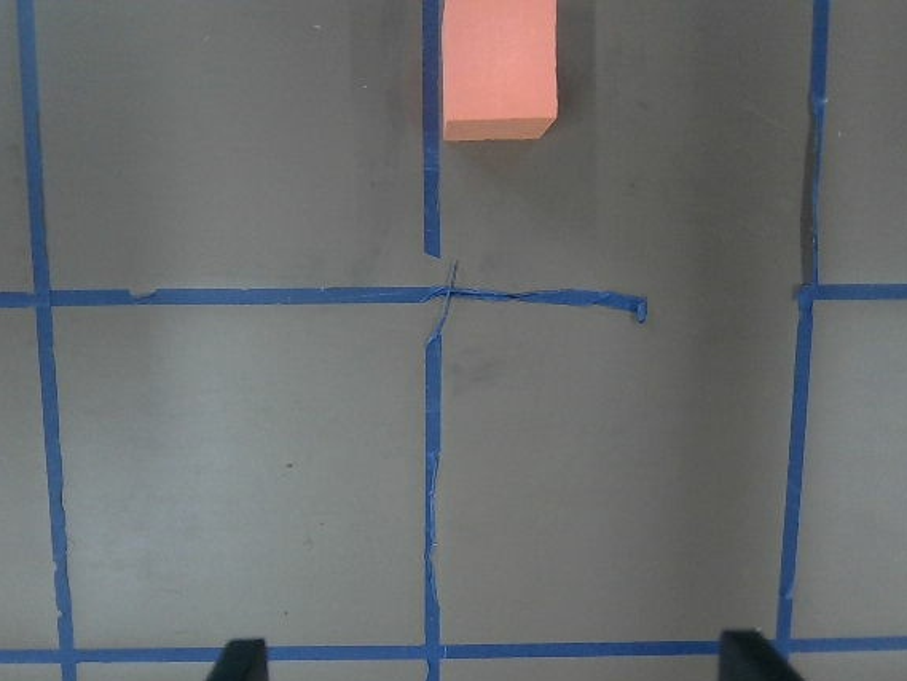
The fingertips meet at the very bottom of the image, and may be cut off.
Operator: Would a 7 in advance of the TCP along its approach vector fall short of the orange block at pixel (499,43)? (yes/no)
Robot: yes
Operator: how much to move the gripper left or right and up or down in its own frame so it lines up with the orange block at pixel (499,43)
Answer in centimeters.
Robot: 2.1 cm right, then 21.4 cm up
